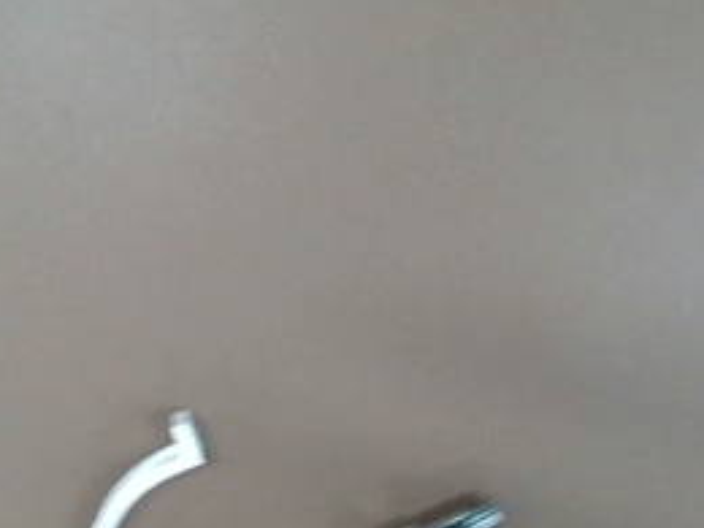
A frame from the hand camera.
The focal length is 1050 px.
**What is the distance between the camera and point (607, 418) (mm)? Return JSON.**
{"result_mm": 615}

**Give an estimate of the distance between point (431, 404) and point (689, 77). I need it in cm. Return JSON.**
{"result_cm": 23.1}

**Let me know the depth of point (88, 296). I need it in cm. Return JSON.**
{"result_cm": 58.4}

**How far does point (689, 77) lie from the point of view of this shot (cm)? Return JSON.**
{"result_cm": 59.5}

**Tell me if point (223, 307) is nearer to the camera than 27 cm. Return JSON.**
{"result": false}

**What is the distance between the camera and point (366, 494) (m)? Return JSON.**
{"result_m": 0.609}

